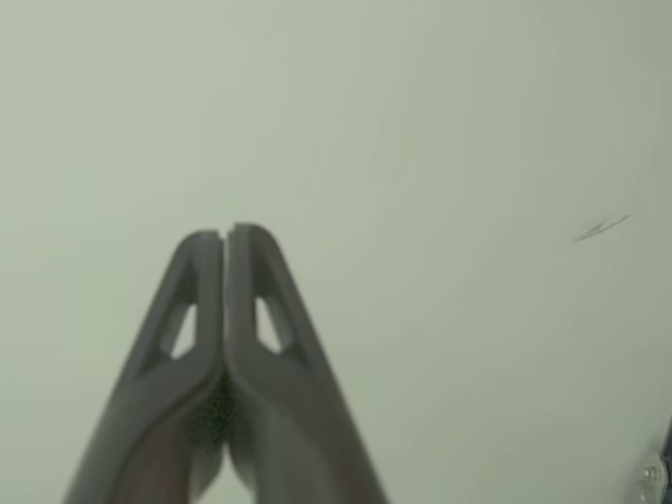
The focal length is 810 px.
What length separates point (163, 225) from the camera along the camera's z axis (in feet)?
2.59

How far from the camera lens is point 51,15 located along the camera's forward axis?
2.261 feet

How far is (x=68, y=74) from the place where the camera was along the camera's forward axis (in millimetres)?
717

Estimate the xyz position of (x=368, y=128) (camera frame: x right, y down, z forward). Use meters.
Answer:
(0.028, -0.115, 0.787)

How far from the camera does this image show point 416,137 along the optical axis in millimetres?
799

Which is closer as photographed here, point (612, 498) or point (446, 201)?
point (446, 201)

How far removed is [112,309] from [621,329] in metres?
0.55

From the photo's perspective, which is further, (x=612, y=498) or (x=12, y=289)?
(x=612, y=498)

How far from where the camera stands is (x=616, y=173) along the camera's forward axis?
2.768 feet

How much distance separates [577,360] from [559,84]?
0.33 metres

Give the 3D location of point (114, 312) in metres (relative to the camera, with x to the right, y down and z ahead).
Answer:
(-0.236, 0.064, 0.845)

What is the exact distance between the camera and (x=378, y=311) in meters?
0.90

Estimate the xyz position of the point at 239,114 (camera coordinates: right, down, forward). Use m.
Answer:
(-0.091, -0.128, 0.762)

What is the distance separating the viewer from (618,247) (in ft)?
2.91

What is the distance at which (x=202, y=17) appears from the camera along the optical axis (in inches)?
28.04

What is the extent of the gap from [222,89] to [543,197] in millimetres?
332

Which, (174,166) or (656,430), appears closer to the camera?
(174,166)

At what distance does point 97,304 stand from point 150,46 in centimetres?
28.1

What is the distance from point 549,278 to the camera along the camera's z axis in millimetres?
896

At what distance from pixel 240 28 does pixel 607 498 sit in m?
0.74

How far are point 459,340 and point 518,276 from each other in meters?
0.10
